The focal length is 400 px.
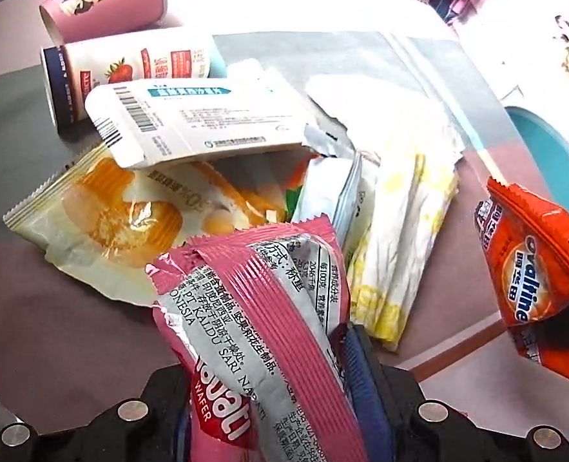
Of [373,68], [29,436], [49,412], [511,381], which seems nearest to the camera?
[29,436]

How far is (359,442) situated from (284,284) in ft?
0.15

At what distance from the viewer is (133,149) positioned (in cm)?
15.9

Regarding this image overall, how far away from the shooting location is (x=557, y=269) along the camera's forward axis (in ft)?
0.37

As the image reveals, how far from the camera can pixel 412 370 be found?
8.53 inches

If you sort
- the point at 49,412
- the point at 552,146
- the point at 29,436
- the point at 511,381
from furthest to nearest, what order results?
the point at 552,146, the point at 511,381, the point at 49,412, the point at 29,436

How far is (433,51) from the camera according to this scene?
0.38 metres

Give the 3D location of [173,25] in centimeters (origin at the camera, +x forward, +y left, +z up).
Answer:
(30.1, 9.5, 17.8)

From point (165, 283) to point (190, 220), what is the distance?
99 millimetres

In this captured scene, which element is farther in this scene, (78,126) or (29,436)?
(78,126)

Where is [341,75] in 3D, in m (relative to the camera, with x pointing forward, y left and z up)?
(0.319, -0.049, 0.133)

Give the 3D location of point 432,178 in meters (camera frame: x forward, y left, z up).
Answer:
(0.252, -0.099, 0.035)

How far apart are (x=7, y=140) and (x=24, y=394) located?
0.17m

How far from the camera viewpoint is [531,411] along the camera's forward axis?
0.22 metres

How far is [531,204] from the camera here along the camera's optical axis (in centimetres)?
12.7

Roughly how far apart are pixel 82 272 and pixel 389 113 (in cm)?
22.2

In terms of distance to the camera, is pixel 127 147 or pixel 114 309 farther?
pixel 114 309

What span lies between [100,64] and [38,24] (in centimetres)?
15.5

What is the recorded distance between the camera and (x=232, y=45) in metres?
0.30

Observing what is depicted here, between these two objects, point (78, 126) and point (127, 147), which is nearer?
point (127, 147)

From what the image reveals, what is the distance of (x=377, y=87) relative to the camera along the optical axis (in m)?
0.28

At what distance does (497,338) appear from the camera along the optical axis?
24.2 cm

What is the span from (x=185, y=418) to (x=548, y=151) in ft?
2.14
